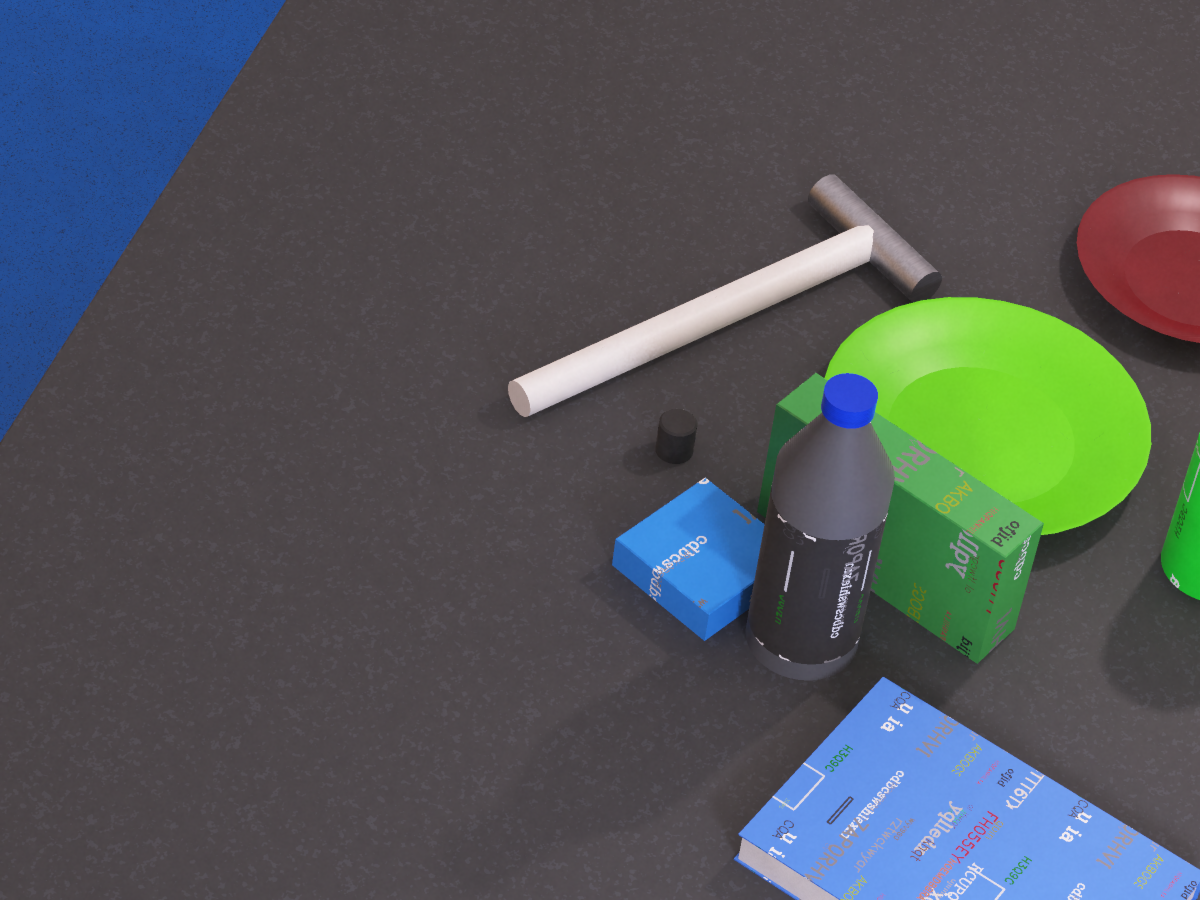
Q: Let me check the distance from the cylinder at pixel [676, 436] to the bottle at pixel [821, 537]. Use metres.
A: 0.21 meters
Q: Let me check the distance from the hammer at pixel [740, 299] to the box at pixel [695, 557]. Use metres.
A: 0.23 meters
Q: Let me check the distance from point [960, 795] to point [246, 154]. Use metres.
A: 0.69 meters
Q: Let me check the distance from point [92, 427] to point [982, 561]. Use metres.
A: 0.56 meters
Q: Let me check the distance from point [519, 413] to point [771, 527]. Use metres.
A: 0.25 meters
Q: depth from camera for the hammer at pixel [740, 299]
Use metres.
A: 2.09 meters
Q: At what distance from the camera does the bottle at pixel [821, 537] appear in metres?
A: 1.81 meters
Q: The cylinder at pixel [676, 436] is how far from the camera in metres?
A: 2.00 meters
